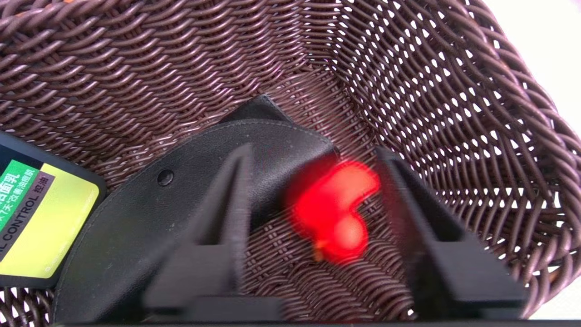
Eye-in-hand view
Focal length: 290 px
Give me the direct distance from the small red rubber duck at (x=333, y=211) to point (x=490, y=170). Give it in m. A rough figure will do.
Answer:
I'd say 0.08 m.
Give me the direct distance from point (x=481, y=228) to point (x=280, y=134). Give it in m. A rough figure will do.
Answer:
I'd say 0.11 m.
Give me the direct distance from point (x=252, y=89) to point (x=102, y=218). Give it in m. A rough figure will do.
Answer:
I'd say 0.13 m.
